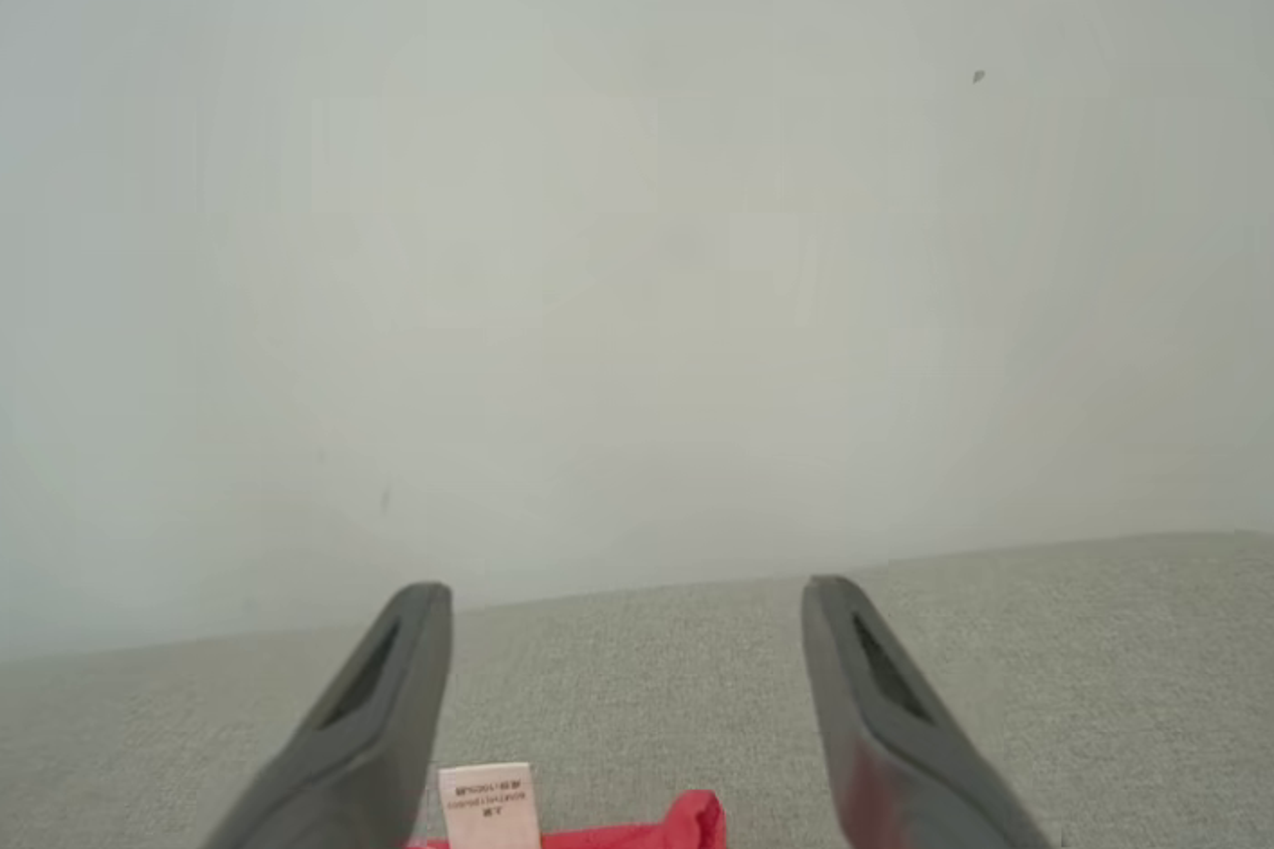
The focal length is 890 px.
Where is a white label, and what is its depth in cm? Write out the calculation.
Location: (485, 792)
Edge pixels: (444, 817), (534, 808)
Span in pixels = √((534 - 444)² + (817 - 808)²) = 90 px
Actual span ≈ 2.6 cm
Depth = focal length × actual span / span in pixels = 890 × 2.6 / 90 = 25.7 cm
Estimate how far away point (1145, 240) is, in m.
0.507
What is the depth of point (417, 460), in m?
0.568
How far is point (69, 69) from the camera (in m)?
0.473
